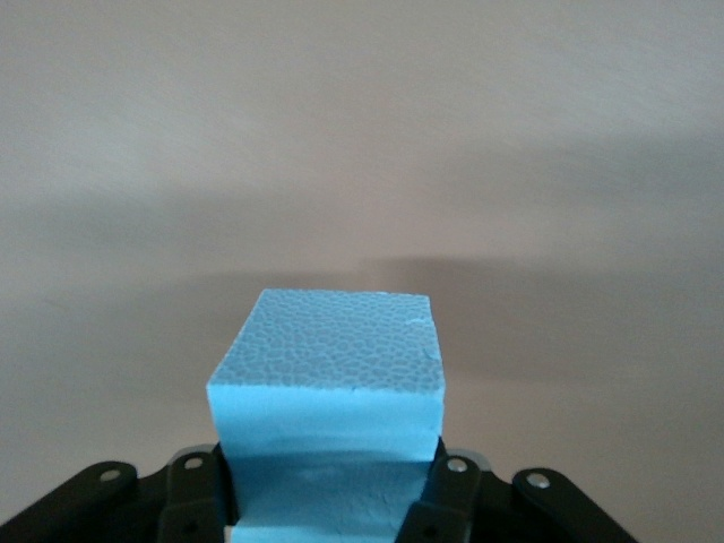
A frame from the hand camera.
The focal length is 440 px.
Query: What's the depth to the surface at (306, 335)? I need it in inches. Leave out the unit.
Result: 5.1
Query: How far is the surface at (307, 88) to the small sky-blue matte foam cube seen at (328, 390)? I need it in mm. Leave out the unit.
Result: 156
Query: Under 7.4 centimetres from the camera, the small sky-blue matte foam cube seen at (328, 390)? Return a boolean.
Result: False
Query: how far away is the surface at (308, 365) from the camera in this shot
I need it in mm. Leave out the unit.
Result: 116
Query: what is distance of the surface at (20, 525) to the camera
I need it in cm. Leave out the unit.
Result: 9.4
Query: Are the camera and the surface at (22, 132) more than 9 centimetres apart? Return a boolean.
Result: True
